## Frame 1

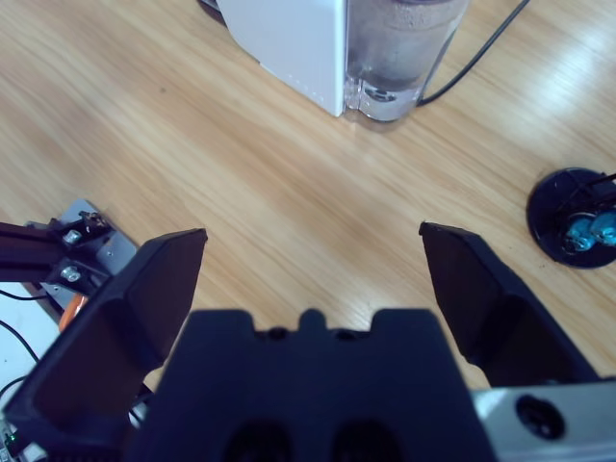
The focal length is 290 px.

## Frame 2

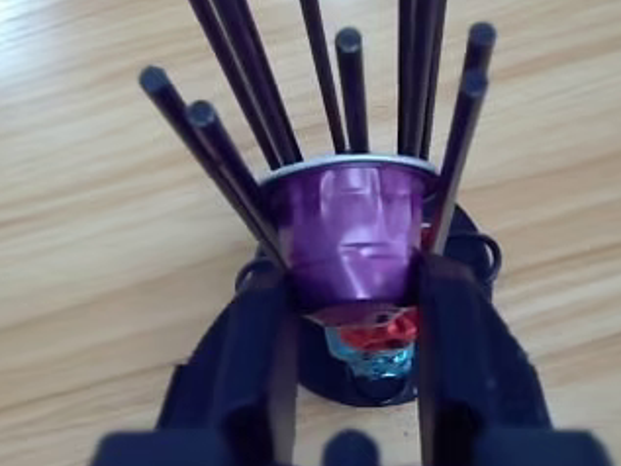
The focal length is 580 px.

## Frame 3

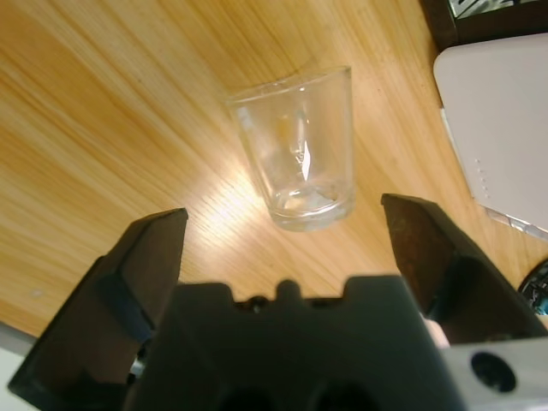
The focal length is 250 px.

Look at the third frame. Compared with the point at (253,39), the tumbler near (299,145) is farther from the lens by 3.8 cm.
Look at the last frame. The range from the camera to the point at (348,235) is 25.5 cm.
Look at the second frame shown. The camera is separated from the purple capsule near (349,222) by 10.8 cm.
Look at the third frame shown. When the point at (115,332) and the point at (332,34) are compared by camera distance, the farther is the point at (332,34).
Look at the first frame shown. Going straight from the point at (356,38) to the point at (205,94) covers 22.2 cm.
